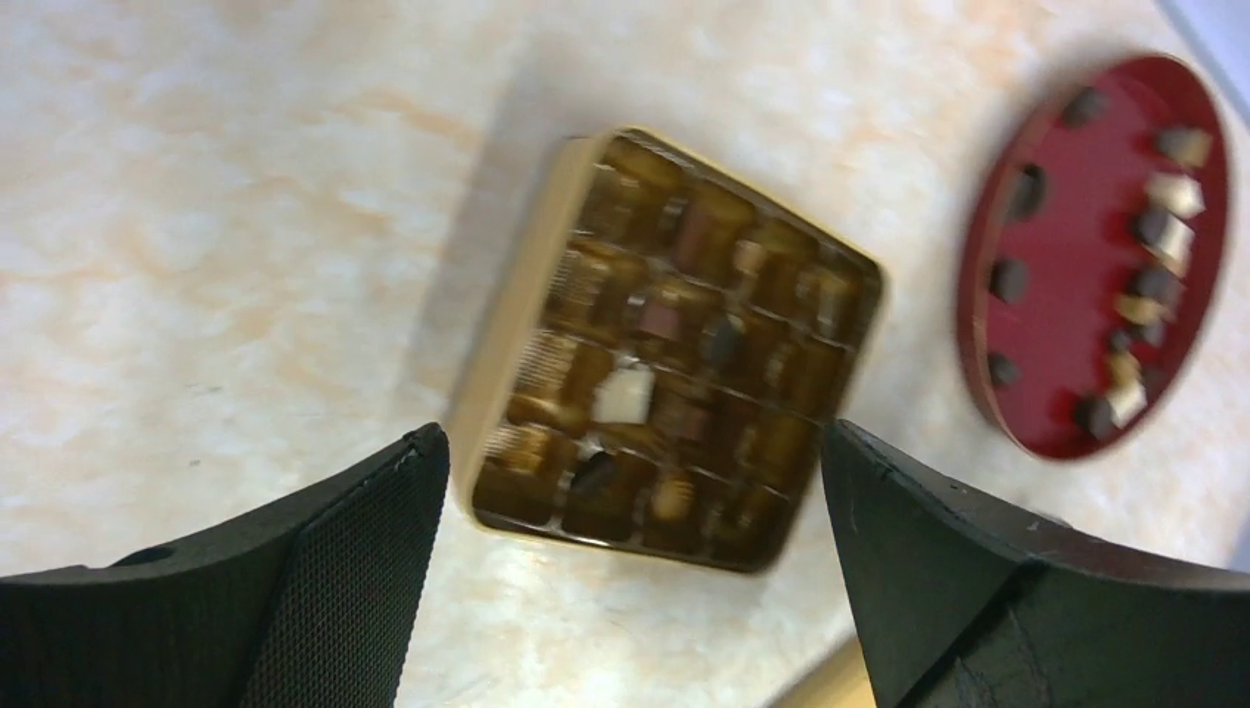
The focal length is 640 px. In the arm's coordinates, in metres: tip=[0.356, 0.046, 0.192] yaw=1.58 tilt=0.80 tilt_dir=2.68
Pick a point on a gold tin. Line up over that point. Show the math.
Gold tin: pixel (683, 294)
Where the gripper would land: (506, 354)
Gap right in the picture ≈ 0.087 m
Gap up in the picture ≈ 0.021 m
Picture right, in the arm's axes = (cos(yaw), sin(yaw)) = (cos(1.58), sin(1.58)) = (-0.009, 1.000)
Picture up, in the arm's axes = (-sin(yaw), cos(yaw)) = (-1.000, -0.009)
Move = gap right × picture right + gap up × picture up = 0.087 × (-0.009, 1.000) + 0.021 × (-1.000, -0.009) = (-0.022, 0.087) m
Target = tip + move = (0.356, 0.046) + (-0.022, 0.087) = (0.334, 0.133) m
Length of the move = √((-0.022)² + 0.087²) = 0.090 m
Lined up already (within 0.02 m)? 0.090 ≥ 0.02, so no
